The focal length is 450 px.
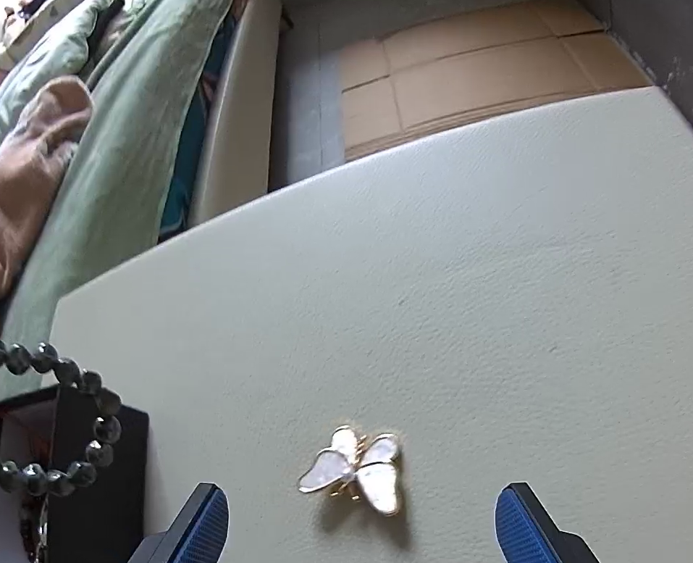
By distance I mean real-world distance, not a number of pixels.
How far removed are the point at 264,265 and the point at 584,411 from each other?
0.534ft

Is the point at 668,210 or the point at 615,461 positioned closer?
the point at 615,461

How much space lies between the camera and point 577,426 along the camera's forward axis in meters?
0.13

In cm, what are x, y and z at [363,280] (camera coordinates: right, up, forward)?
(0.8, 0.0, 19.6)

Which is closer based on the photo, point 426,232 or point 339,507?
point 339,507

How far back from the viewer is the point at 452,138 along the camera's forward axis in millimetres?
215

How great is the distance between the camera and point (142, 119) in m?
0.51

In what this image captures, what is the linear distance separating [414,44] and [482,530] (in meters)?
1.18

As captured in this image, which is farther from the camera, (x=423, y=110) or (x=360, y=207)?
(x=423, y=110)

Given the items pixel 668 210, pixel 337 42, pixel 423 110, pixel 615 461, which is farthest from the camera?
pixel 337 42

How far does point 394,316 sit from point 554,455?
0.08 meters

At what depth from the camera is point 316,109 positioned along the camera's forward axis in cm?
105.9

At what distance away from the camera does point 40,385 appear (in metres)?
0.28

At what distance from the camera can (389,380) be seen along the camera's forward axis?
169 millimetres

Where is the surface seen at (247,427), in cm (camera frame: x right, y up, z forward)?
(-4.4, -6.3, 18.6)

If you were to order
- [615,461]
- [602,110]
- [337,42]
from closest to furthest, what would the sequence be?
1. [615,461]
2. [602,110]
3. [337,42]

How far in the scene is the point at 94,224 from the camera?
392 millimetres

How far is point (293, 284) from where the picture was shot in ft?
0.70

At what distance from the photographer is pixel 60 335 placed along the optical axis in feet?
0.96

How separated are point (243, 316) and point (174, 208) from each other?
1.264ft

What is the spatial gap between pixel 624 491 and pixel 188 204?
0.60 metres

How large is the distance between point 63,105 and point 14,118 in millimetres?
227

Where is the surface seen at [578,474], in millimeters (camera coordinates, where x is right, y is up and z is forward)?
(77, -60, 122)
